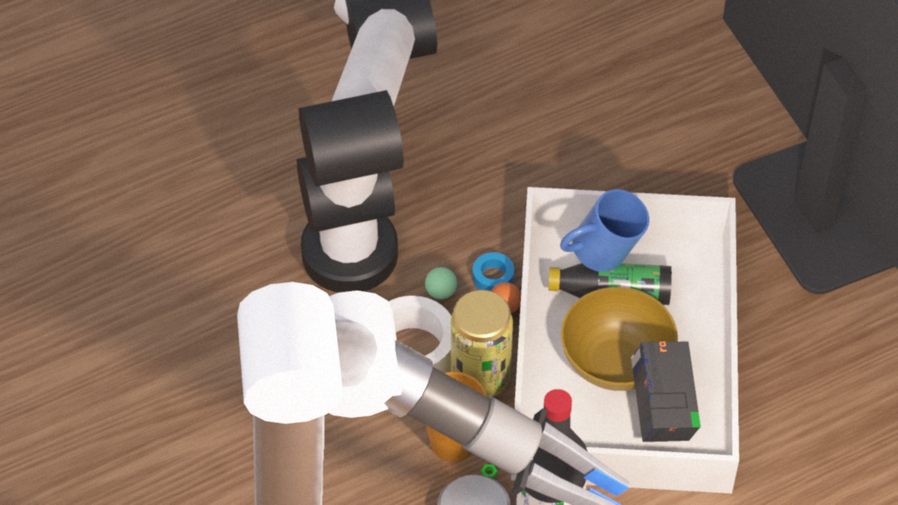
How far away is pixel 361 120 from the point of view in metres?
2.384

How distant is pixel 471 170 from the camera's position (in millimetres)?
2784

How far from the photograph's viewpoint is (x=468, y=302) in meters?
2.493

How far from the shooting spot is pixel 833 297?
2666 mm

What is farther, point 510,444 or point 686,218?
point 686,218

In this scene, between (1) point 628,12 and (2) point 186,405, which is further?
(1) point 628,12

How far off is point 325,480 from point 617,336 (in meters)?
0.406

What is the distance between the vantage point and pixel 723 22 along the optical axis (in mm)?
2935

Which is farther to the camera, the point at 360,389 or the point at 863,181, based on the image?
the point at 863,181

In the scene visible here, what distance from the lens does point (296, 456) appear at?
1927mm

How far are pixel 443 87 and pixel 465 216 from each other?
0.219 metres

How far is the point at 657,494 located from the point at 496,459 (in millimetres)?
469

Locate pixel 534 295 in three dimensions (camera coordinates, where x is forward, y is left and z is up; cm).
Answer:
(266.4, -10.8, -5.4)

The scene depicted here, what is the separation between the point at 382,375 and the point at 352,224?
0.588 m

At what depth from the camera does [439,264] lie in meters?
2.697

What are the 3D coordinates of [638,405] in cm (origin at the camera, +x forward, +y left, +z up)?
(250.2, -22.3, -18.0)

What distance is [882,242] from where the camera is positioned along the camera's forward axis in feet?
8.531
